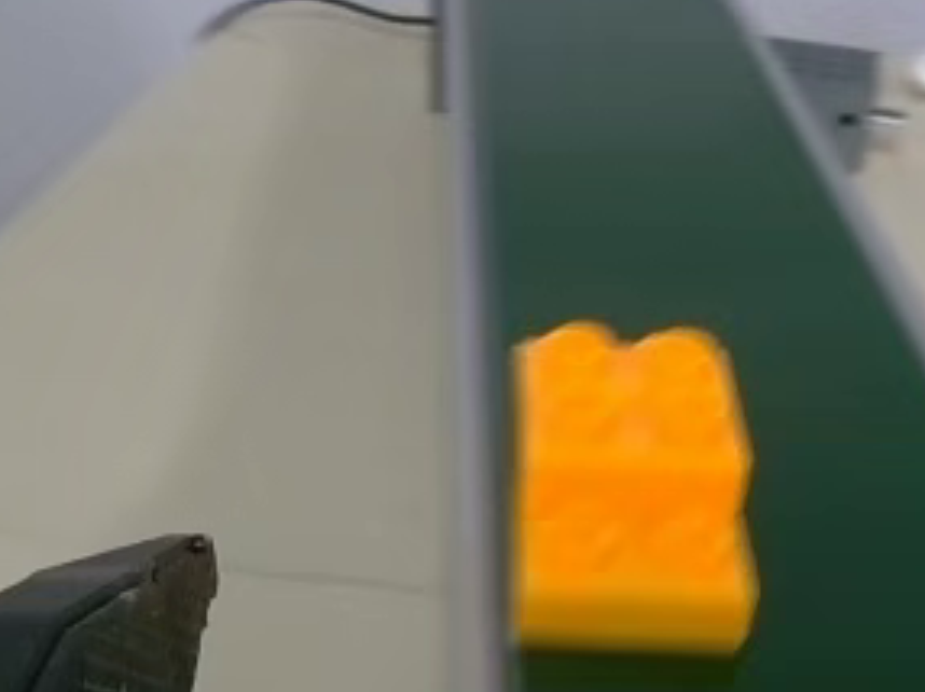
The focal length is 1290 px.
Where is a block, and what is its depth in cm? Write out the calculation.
Position in the image: (632, 470)
Opposite edges: (515, 488), (745, 488)
Apparent span = 745 - 515 = 230 px
Physical span: about 2.9 cm
Depth = focal length * physical span / apparent span = 1290 * 2.9 / 230 = 16.3 cm
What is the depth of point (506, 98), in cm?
32.6
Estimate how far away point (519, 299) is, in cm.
23.9
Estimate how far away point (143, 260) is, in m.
0.404
